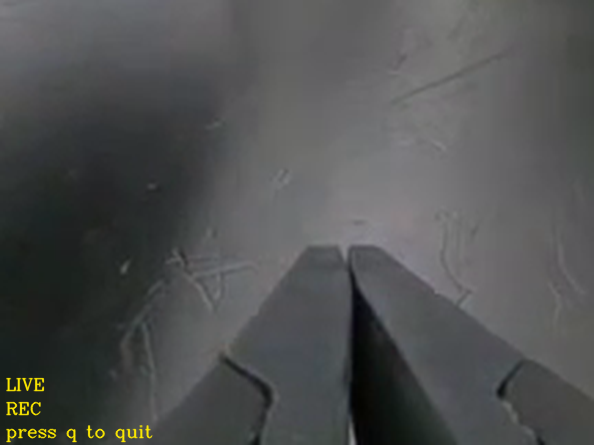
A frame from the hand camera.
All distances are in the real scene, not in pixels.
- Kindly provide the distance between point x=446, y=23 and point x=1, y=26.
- 210 mm
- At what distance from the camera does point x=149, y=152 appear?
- 345 mm
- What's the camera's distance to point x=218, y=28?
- 396 mm
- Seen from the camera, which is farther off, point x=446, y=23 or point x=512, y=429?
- point x=446, y=23
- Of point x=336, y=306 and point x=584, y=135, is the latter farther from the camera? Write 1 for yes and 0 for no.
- 1
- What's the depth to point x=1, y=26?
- 416 mm
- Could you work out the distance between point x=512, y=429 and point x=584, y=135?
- 282 mm
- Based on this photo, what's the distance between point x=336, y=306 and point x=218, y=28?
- 325 mm
